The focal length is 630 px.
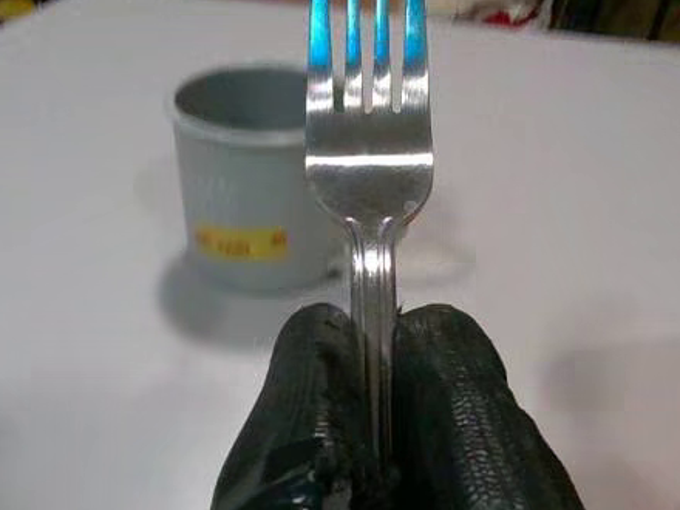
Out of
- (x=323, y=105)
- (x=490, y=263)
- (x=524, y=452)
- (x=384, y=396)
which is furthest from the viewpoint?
(x=490, y=263)

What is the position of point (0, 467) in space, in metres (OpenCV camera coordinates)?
(-0.110, 0.069, 0.200)

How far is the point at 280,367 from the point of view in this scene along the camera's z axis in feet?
0.26

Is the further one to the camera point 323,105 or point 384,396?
point 323,105

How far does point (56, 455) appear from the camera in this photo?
8.07 inches

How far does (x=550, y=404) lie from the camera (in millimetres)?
233

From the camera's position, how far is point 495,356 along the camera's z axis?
8.0 centimetres

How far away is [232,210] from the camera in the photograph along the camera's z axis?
239 millimetres

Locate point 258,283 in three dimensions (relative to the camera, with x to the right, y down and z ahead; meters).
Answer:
(-0.034, 0.012, 0.266)

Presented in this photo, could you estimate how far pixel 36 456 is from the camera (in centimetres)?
20.4

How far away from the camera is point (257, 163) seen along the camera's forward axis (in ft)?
0.74

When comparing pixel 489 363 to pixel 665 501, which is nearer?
pixel 489 363

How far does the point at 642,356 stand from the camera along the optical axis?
0.26 metres

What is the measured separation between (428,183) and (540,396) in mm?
151

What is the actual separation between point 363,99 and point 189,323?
16.0 centimetres

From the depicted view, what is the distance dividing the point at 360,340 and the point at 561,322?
19.8cm

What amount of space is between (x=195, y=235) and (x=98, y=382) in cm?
6.9

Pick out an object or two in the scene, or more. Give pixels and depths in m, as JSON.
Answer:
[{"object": "fork", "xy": [368, 118], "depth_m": 0.121}]
